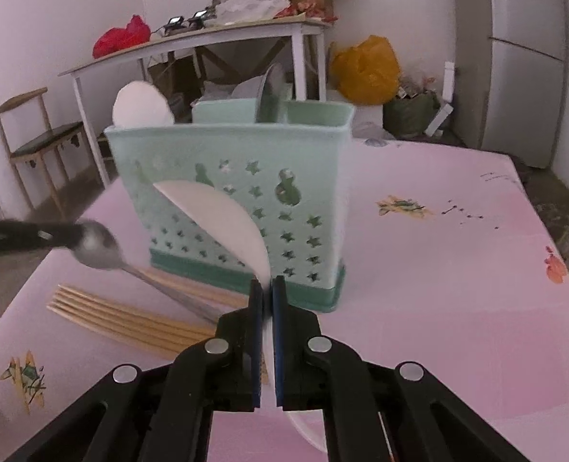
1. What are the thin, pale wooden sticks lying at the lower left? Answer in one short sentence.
They look like chopsticks.
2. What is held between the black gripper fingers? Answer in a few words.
A white utensil
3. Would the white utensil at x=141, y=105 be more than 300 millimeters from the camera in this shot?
No
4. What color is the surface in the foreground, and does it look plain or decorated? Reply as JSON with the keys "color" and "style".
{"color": "pink", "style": "decorated"}
